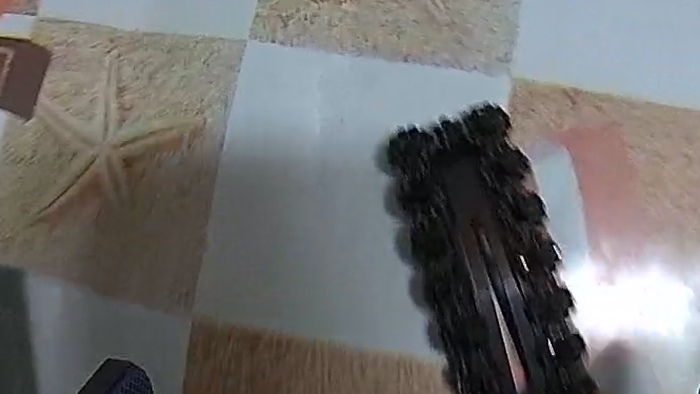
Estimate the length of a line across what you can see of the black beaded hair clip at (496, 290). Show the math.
Physical size ≈ 2.8 cm
Opposite edges: (429, 310), (556, 273)
Size in pixels = sqrt((556 - 429)^2 + (310 - 273)^2) = 132 px
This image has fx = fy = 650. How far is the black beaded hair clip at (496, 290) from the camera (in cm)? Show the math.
Depth = focal length * physical size / size in pixels = 650 * 2.8 / 132 = 13.8 cm
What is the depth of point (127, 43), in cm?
14.9
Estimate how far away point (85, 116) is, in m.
0.145
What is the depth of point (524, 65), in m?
0.149
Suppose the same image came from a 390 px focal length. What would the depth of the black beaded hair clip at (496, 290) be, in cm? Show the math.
Depth = focal length * physical size / size in pixels = 390 * 2.8 / 132 = 8.3 cm
